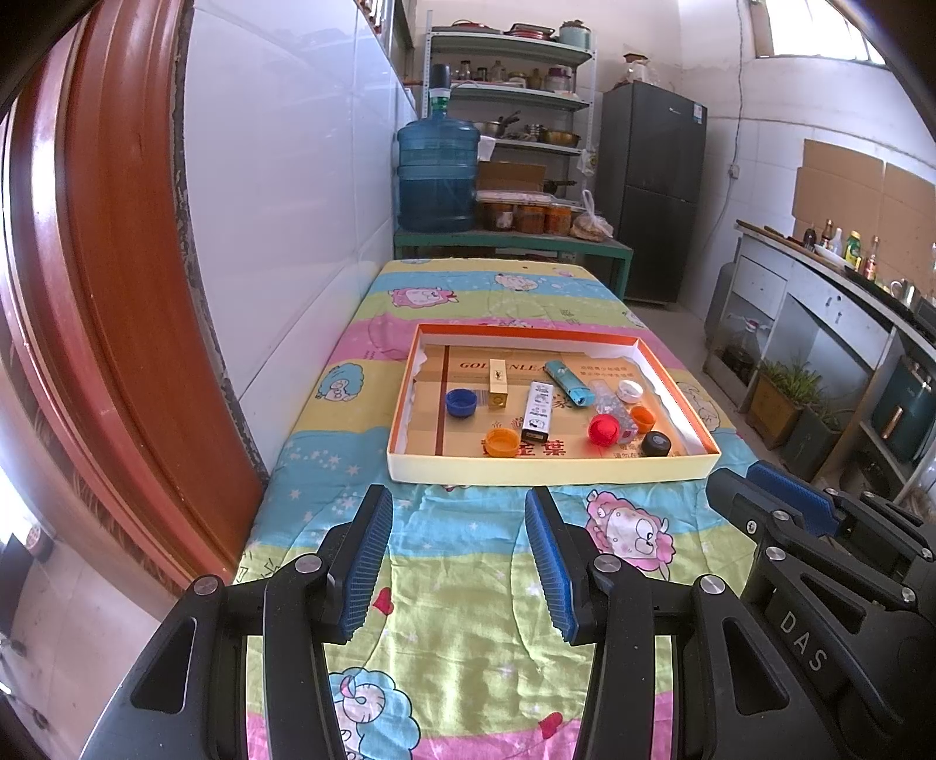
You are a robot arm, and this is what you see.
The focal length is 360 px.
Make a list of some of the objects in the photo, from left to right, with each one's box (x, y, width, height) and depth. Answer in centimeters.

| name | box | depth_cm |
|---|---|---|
| blue water jug | [397, 64, 83, 169] | 97.2 |
| blue bottle cap | [445, 388, 32, 30] | 35.7 |
| orange bottle cap | [484, 427, 37, 31] | 31.8 |
| white small box | [521, 381, 33, 62] | 33.8 |
| teal lighter | [545, 360, 51, 47] | 36.1 |
| clear plastic bottle | [588, 379, 50, 66] | 34.7 |
| dark gray refrigerator | [594, 82, 113, 221] | 152.4 |
| white bottle cap | [617, 379, 27, 25] | 38.8 |
| orange bottle cap | [629, 405, 27, 29] | 35.1 |
| black bottle cap | [641, 431, 31, 26] | 31.2 |
| clear plastic bottle | [722, 319, 39, 66] | 126.8 |

